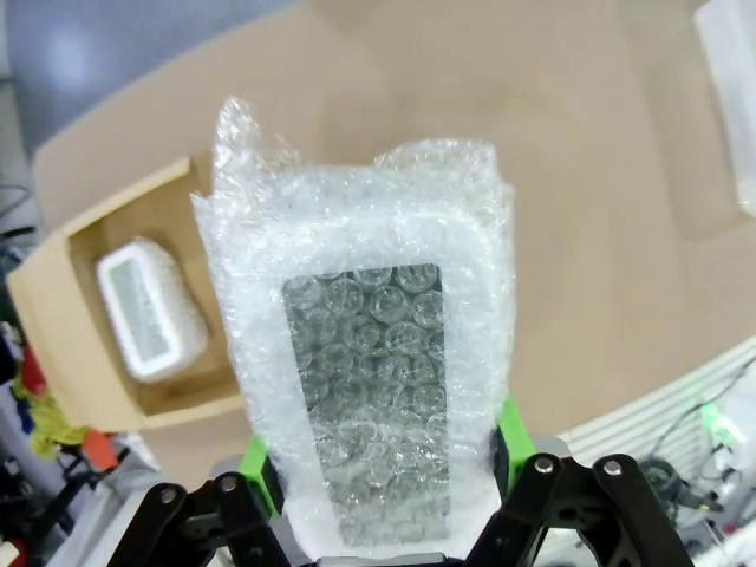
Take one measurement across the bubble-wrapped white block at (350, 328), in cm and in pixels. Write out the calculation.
Actual span ≈ 7.7 cm
Edge pixels: (226, 328), (513, 328)
Span in the image = 513 − 226 = 287 px
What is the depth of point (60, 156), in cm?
42.2
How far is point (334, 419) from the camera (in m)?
0.117
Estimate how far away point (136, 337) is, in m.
0.406
